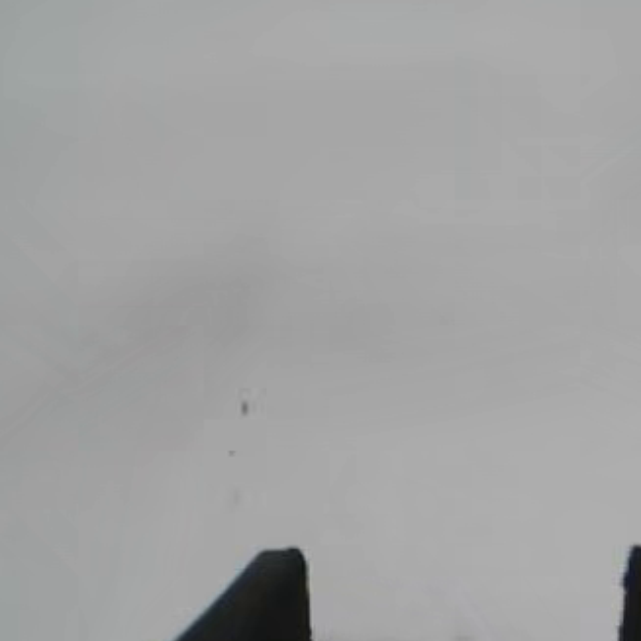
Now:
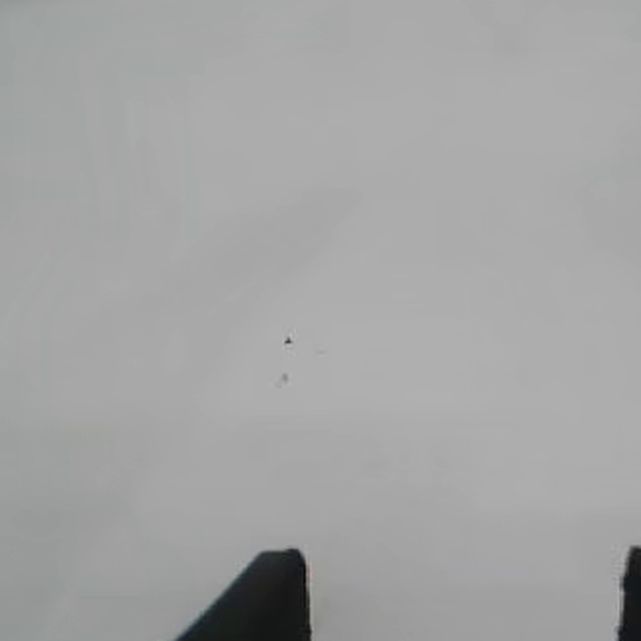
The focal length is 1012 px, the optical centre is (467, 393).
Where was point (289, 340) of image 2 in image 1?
[245, 406]
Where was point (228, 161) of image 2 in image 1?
[144, 154]
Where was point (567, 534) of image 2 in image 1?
[580, 636]
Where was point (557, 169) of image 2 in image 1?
[542, 126]
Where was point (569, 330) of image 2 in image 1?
[568, 363]
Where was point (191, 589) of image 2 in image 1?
out of view
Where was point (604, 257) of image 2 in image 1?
[604, 254]
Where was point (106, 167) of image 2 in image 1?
[0, 177]
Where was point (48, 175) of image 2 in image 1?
out of view
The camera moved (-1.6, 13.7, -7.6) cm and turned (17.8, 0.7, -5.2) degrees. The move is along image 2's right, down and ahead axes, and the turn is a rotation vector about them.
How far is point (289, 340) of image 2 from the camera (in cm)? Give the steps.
Match in image 1: (245, 406)
Lens distortion: small
Without the rotation = (245, 406) rotated by (-17.8, -0.7, 5.2) degrees = (205, 710)
Parallax in y = 710 - 340 = 370 px
Pixels from centre = 710 - 393 = 317 px
Depth = (focal length * move down - pixels from centre * move ahead) / parallax = (1012 * 13.7 - 317 * (-7.6)) / 370 = (13864.4 - (-2409.2)) / 370 = 16273.6 / 370 = 44.0 cm
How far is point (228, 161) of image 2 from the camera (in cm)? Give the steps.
Match in image 1: (144, 154)
Lens distortion: small
Without the rotation = (144, 154) rotated by (-17.8, -0.7, 5.2) degrees = (148, 444)
Parallax in y = 444 - 161 = 283 px
Pixels from centre = 444 - 393 = 51 px
Depth = (focal length * move down - pixels from centre * move ahead) / parallax = (1012 * 13.7 - 51 * (-7.6)) / 283 = (13864.4 - (-387.6)) / 283 = 14252 / 283 = 50.4 cm
